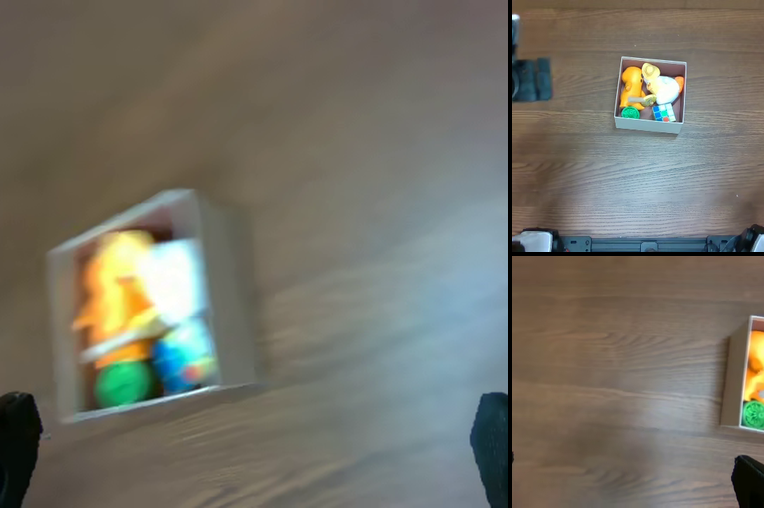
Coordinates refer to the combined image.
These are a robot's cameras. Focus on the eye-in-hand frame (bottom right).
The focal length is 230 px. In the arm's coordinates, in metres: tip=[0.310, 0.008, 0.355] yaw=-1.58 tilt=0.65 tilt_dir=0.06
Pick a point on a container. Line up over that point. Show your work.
Container: pixel (735, 376)
Spot straight below the gripper: (632, 434)
Error right in the image ≈ 0.184 m
Error up in the image ≈ 0.106 m
Image right, in the arm's axes = (cos(yaw), sin(yaw)) = (cos(-1.58), sin(-1.58)) = (-0.009, -1.000)
Image up, in the arm's axes = (-sin(yaw), cos(yaw)) = (1.000, -0.009)
Move = error right × image right + error up × image up = 0.184 × (-0.009, -1.000) + 0.106 × (1.000, -0.009) = (0.104, -0.185) m
New position = tip + move = (0.310, 0.008) + (0.104, -0.185) = (0.414, -0.177) m
Distance to move = √(0.104² + (-0.185)²) = 0.212 m
Lined up before moving (within 0.02 m)? 0.212 ≥ 0.02, so no
